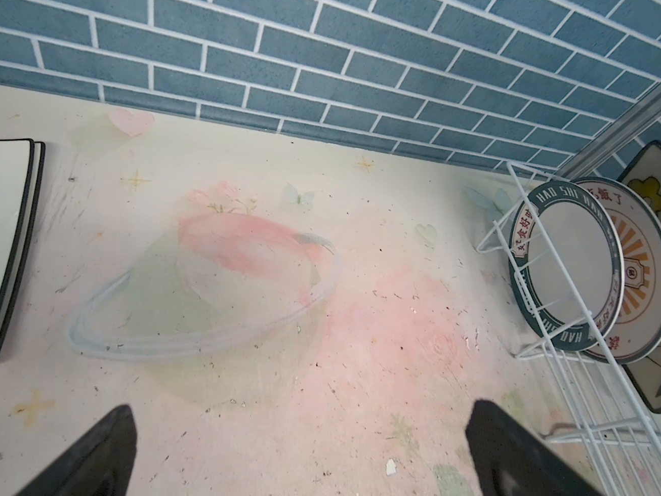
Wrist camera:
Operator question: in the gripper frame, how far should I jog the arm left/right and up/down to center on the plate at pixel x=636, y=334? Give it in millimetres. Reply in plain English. Shift 343 mm to the right and 162 mm down.
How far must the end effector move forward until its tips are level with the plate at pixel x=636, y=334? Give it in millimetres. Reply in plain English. About 194 mm.
